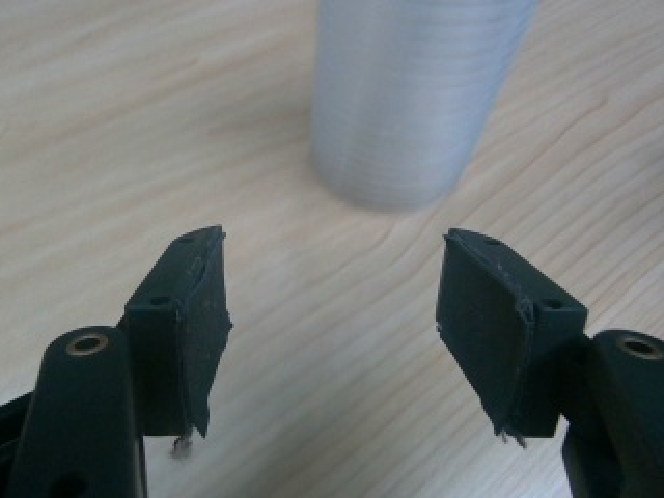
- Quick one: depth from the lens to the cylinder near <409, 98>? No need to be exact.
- Depth: 14 cm.
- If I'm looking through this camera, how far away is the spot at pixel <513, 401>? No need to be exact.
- 8 cm from the camera.
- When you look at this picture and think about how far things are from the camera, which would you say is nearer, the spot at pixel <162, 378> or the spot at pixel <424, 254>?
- The closer one is the spot at pixel <162, 378>.
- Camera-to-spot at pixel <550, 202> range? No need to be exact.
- I'd estimate 21 cm.
